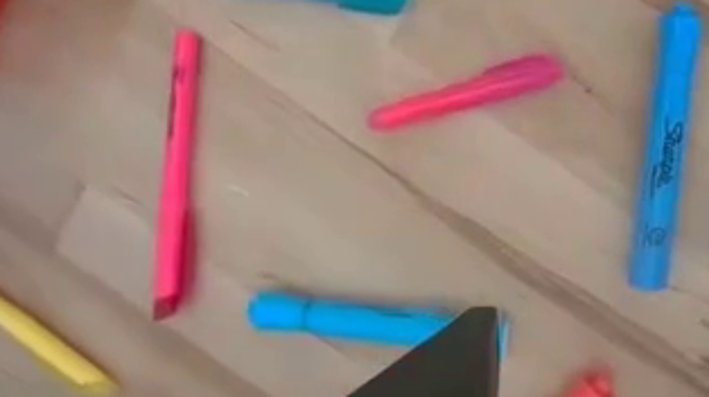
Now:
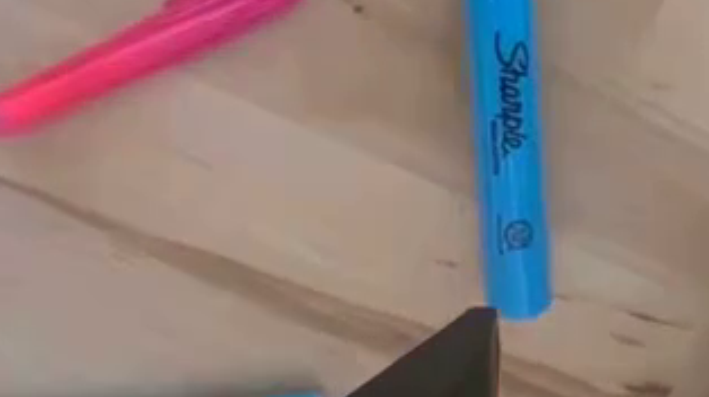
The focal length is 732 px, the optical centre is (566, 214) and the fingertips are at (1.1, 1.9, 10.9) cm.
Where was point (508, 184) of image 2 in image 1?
[656, 205]
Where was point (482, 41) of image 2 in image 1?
[657, 119]
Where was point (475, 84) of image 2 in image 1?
[648, 144]
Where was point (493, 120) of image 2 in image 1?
[655, 166]
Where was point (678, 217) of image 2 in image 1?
out of view
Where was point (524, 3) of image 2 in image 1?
[685, 101]
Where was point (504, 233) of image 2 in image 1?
[648, 234]
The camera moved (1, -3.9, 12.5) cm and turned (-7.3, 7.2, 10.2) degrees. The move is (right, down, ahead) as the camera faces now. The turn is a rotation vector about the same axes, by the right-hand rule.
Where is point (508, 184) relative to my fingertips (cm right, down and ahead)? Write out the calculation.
Same point in image 1: (656, 205)
Lens distortion: small
With the camera's turn undone = (656, 205) rotated by (7.3, -7.2, -10.2) degrees = (553, 104)
Disparity in y = 104 - 184 = -80 px
Pixels from centre = 104 - 214 = -110 px
Depth = (focal length · move down - pixels from centre · move ahead) / disparity = (732 · (-3.9) - (-110) · 12.5) / (-80) = (-2854.8 - (-1375)) / (-80) = -1479.8 / (-80) = 18.5 cm
Right of the camera = (x - centre x) · depth / focal length = (508 - 566) · 18.5 / 732 = -1.5 cm
Down from the camera = (y - centre y) · depth / focal length = (184 - 214) · 18.5 / 732 = -0.8 cm
Offset = (right, down, depth) - fingertips = (-1.5, -0.8, 18.5) - (1.1, 1.9, 10.9) = (-2.6, -2.7, 7.6) cm
Between the fingers? no
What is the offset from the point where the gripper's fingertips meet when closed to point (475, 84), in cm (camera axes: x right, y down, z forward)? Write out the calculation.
Same point in image 1: (648, 144)
Lens distortion: small
With the camera's turn undone = (648, 144) rotated by (7.3, -7.2, -10.2) degrees = (535, 44)
Disparity in x = 535 - 475 = 60 px
Pixels from centre = 535 - 566 = -31 px
Depth = (focal length · move right - pixels from centre · move ahead) / disparity = (732 · 1 - (-31) · 12.5) / 60 = (732 - (-387.5)) / 60 = 1119.5 / 60 = 18.7 cm
Right of the camera = (x - centre x) · depth / focal length = (475 - 566) · 18.7 / 732 = -2.3 cm
Down from the camera = (y - centre y) · depth / focal length = (84 - 214) · 18.7 / 732 = -3.3 cm
Offset = (right, down, depth) - fingertips = (-2.3, -3.3, 18.7) - (1.1, 1.9, 10.9) = (-3.4, -5.2, 7.8) cm
Between the fingers? no
